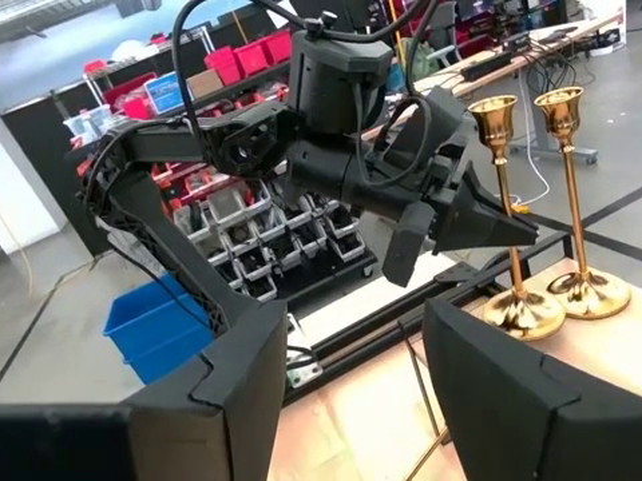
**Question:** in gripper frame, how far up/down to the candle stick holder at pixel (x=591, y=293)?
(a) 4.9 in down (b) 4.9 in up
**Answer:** a

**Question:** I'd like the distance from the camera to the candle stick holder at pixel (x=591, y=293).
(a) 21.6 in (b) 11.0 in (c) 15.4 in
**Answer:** c

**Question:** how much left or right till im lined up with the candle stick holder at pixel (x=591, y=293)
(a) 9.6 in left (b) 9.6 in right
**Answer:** b

